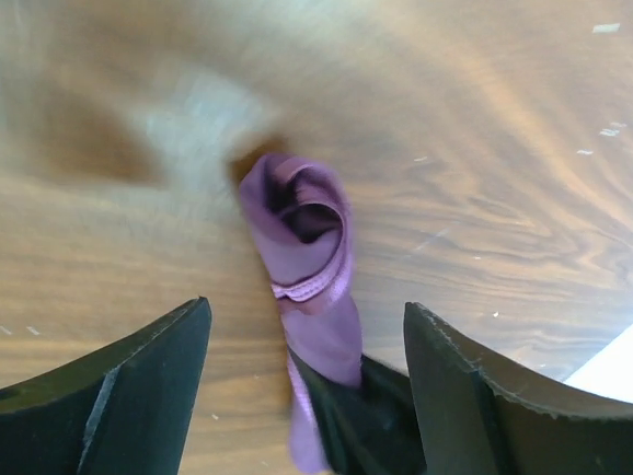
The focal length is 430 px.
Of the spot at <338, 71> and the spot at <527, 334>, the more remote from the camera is the spot at <527, 334>.
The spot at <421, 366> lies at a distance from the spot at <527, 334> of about 38 centimeters.
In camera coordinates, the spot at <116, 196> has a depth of 17 centimeters.
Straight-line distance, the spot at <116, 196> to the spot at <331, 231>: 9 centimeters.
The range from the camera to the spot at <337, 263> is 18 centimeters.
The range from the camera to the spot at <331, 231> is 18 centimeters.
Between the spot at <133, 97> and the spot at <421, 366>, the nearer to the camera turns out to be the spot at <421, 366>.
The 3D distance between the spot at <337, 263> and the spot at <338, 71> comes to 8 centimeters.
